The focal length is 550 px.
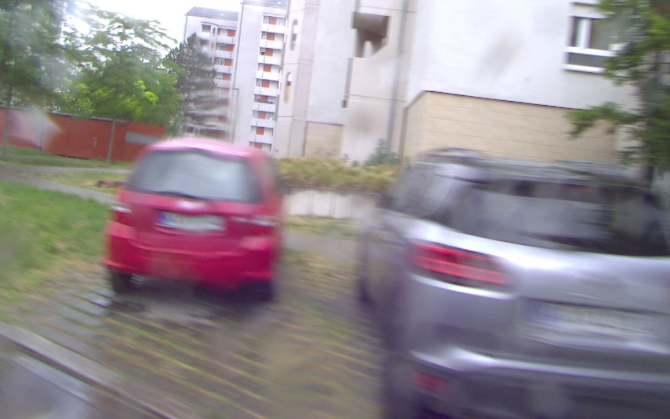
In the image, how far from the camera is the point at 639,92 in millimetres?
11215

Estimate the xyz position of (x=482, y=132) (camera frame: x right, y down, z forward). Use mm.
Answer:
(3477, -1740, 12887)

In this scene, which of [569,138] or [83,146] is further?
[83,146]

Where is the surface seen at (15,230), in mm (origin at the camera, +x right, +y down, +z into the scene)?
(-4063, 250, 6942)

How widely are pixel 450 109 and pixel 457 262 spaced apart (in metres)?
10.5

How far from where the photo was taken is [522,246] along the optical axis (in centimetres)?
279

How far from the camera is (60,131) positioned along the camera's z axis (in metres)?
29.8

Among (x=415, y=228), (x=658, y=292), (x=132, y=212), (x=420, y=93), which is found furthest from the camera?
(x=420, y=93)

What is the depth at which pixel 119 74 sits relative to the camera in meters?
23.9

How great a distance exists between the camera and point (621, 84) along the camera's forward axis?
10.7m

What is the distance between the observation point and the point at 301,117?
26496mm

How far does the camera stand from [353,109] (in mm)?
16685

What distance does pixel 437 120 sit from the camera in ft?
42.2

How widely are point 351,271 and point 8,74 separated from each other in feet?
60.7

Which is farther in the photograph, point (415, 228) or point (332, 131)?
point (332, 131)

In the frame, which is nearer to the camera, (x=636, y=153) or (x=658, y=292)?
(x=658, y=292)

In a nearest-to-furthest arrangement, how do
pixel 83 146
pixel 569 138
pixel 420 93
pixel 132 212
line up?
pixel 132 212, pixel 569 138, pixel 420 93, pixel 83 146

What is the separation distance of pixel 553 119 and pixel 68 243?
34.9 feet

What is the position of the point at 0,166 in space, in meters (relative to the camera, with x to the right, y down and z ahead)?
(-10.84, -1.33, 17.56)

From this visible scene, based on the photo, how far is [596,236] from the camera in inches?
113

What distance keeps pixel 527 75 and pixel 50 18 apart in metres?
16.8

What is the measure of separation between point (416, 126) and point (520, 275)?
11.5 metres

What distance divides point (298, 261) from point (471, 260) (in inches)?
202
